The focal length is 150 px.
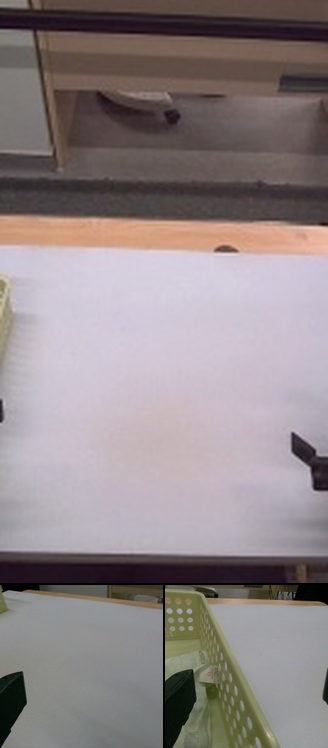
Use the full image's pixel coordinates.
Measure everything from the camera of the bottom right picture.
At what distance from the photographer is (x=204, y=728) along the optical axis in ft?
0.51

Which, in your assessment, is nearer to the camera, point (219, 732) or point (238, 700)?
point (238, 700)

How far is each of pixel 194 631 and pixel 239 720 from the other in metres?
0.20

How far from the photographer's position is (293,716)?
20.0 centimetres

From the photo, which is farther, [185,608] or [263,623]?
[263,623]

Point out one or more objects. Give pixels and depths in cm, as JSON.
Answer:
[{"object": "small white label", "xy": [210, 674], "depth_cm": 17.5}, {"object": "basket wall", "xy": [236, 687], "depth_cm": 12.8}]

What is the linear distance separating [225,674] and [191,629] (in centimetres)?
15.7

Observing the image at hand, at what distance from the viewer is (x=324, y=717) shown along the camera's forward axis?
208 mm

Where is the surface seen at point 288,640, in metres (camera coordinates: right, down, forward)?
(0.095, -0.058, 0.336)

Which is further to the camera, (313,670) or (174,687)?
(313,670)

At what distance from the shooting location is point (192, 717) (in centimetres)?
15.3

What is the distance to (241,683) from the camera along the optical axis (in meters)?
0.12

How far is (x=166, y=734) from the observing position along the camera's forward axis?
0.06 m

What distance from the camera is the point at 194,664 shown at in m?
0.18

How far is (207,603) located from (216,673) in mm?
108

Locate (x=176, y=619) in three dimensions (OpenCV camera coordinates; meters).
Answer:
(-0.117, -0.078, 0.242)

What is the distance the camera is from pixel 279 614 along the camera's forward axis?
0.43 m

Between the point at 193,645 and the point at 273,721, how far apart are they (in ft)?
0.60
